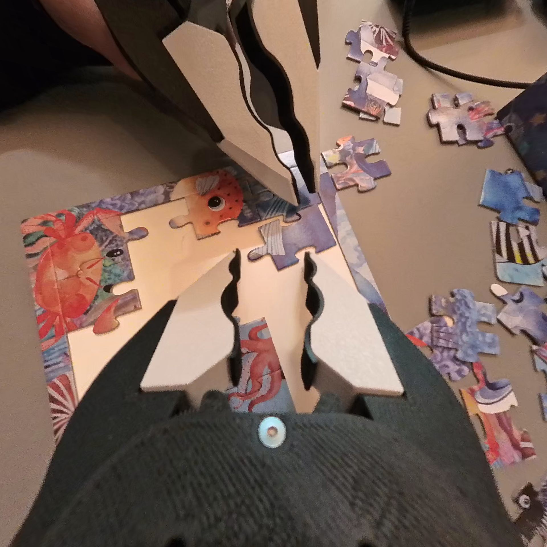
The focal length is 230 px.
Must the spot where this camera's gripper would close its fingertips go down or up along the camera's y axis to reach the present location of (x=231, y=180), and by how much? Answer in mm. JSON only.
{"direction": "up", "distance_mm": 55}

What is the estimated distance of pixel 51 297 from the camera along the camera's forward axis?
148 mm

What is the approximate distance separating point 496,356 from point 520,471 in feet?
0.22

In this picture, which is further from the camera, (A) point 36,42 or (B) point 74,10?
(A) point 36,42

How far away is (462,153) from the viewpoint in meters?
0.19

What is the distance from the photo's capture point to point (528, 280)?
167 millimetres

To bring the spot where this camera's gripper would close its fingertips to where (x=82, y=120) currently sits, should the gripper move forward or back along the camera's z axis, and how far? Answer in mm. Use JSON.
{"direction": "forward", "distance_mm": 22}

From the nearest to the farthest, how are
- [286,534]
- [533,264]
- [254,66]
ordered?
[286,534] < [254,66] < [533,264]

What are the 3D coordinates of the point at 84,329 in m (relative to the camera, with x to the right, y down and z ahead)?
(-0.120, 0.035, 0.145)

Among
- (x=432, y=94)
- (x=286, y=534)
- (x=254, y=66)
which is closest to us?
(x=286, y=534)

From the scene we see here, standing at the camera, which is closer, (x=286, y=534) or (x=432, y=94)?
(x=286, y=534)

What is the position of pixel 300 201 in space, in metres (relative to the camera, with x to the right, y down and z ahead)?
(0.020, -0.054, 0.171)

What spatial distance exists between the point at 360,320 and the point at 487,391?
0.456ft

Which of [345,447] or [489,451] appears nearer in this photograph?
[345,447]

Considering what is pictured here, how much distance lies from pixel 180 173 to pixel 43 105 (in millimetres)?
120

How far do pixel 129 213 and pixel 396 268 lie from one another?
0.636 feet

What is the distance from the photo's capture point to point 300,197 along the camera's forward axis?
6.75 inches

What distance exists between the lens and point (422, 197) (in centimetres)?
17.7

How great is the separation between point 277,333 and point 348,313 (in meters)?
0.07

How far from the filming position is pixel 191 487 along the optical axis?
4.2cm

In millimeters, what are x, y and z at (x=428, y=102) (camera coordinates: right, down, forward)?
(133, -146, 197)

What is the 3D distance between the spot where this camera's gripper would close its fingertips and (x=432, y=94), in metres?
0.20

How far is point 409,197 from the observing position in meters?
0.18

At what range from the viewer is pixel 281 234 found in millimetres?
165

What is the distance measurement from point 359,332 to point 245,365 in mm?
90

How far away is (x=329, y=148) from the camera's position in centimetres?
18.3

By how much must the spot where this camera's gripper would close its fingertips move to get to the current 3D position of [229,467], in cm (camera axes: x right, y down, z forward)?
(-0.9, 5.2, -10.8)
